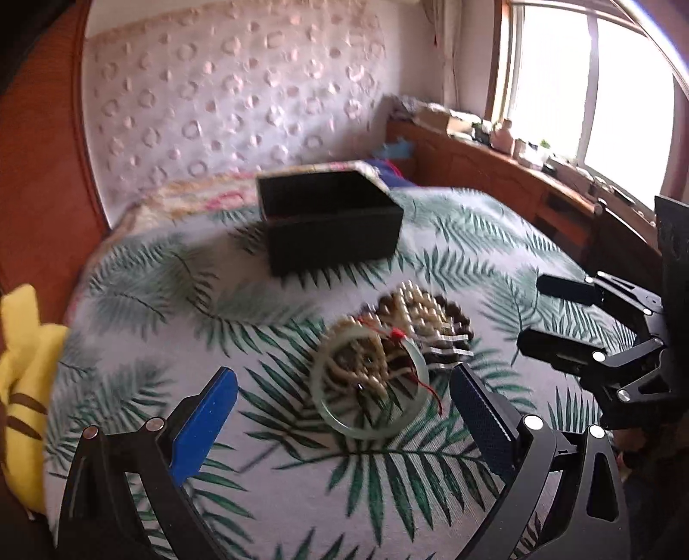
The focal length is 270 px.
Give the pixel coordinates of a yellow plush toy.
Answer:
(25,388)

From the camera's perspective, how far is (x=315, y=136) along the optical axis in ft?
6.049

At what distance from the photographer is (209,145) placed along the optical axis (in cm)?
156.4

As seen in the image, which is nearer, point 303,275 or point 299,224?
point 299,224

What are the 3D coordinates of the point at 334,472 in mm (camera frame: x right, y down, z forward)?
(-5, 101, 124)

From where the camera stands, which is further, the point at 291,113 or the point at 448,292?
the point at 291,113

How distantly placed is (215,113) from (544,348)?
2.133m

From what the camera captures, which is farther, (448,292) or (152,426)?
(448,292)

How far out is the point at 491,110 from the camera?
1.387 meters

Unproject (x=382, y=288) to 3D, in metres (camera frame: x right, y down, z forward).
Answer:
(0.034, -0.004, 0.237)

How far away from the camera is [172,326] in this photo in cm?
18.9

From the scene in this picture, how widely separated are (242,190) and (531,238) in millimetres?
1163

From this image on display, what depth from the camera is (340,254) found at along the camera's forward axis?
0.245 metres

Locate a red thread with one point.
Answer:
(397, 334)

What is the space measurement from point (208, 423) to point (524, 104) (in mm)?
2323

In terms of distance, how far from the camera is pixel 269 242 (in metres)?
0.209

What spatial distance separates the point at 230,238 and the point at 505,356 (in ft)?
1.012

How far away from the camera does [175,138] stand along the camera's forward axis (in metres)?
1.403

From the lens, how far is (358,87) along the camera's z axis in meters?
1.643
